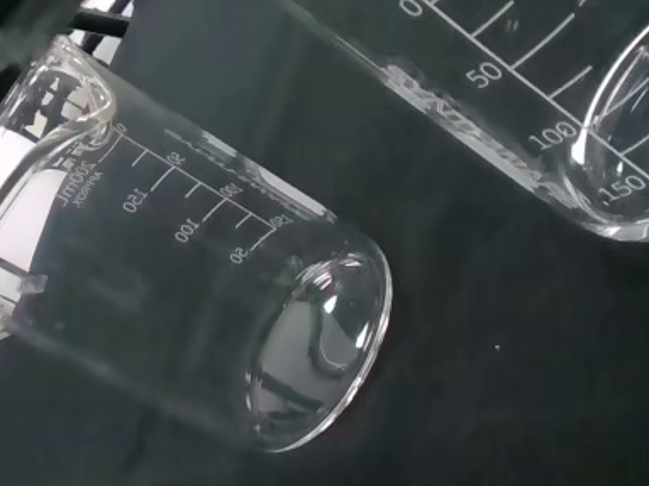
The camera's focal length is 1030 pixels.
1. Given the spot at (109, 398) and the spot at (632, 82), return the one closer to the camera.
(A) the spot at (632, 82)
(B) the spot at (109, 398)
(A)
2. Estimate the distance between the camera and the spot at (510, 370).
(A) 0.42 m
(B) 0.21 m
(B)
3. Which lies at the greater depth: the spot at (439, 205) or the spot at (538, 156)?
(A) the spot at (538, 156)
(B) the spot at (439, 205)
(B)
